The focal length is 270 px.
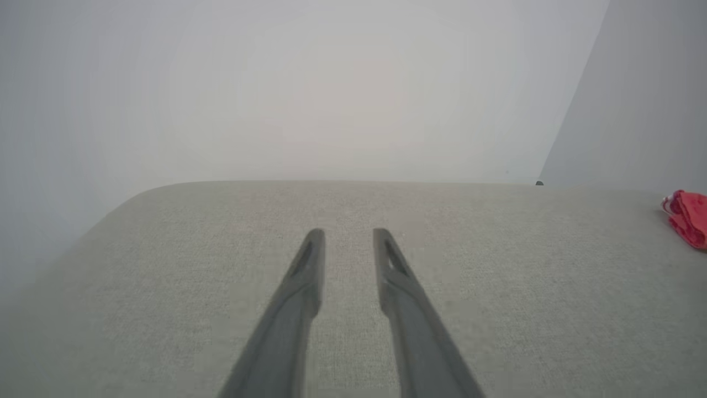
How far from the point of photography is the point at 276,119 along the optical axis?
25.42 inches

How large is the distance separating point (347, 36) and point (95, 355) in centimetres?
61.1

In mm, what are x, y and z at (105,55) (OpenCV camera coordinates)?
(-524, -281, 542)

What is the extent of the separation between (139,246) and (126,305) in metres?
0.10

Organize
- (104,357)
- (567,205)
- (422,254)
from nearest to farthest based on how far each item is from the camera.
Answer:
(104,357), (422,254), (567,205)

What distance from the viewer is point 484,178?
0.77m

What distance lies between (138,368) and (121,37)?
2.096 ft

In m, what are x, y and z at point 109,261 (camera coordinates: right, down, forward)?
(-0.282, 0.083, 0.298)

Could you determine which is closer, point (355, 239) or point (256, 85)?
point (355, 239)

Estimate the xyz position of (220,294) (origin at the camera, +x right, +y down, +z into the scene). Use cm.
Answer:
(-12.9, 10.1, 25.5)

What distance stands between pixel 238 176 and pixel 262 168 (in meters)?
0.07

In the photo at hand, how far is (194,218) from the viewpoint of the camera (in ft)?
1.22

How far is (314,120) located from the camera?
2.143 feet

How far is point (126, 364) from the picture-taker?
19.7cm

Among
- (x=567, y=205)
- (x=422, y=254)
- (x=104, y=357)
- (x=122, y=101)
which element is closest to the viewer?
(x=104, y=357)

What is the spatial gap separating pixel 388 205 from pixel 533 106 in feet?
1.74

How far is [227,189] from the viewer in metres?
0.45

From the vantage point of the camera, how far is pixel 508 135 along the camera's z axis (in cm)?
69.9

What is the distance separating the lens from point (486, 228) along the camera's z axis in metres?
0.35

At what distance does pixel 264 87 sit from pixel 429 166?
45.7 cm

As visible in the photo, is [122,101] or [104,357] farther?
[122,101]

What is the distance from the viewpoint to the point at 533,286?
26.9 cm

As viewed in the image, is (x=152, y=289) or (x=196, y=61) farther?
(x=196, y=61)
